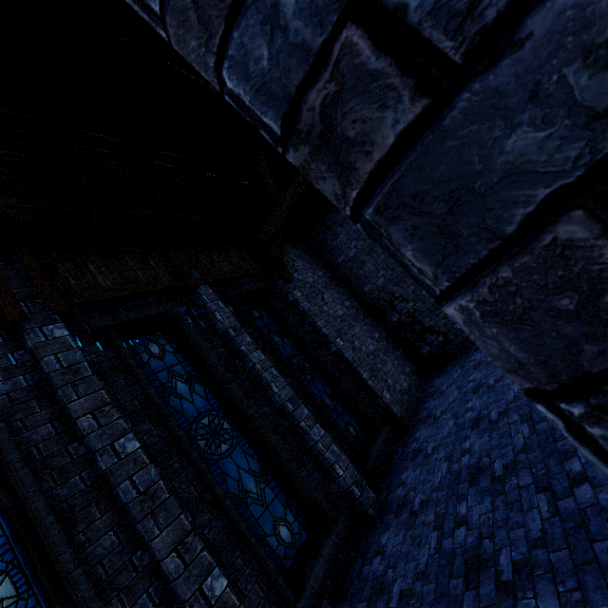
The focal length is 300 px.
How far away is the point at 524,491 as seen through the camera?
11.9 ft

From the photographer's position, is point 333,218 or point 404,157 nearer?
point 404,157

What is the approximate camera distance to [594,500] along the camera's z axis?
2.94 meters

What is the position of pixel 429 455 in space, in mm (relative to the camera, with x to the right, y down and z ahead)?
(2520, 3033, 6086)

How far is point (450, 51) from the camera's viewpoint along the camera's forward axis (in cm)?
41

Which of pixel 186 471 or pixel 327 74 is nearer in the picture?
pixel 327 74

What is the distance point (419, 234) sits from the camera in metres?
0.48

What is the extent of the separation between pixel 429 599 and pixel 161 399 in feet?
14.0

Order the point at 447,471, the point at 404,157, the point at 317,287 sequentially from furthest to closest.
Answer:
the point at 317,287
the point at 447,471
the point at 404,157

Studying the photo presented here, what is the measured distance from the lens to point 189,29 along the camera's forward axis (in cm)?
61

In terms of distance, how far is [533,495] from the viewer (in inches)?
138

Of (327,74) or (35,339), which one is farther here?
(35,339)

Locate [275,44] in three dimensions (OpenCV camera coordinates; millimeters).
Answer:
(-48, -443, 518)

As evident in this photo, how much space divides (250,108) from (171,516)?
4548 mm

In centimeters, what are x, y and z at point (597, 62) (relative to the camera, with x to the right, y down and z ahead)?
(33, -27, 34)

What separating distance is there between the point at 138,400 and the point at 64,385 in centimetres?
100

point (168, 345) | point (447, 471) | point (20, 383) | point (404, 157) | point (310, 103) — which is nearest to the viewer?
point (404, 157)

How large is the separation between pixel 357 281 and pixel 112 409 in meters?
9.37

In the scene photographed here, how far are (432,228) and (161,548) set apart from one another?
453cm

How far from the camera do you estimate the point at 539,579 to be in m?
2.70

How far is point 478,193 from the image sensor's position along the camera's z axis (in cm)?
42

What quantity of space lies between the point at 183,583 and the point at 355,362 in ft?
20.2

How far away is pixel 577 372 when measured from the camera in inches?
16.2
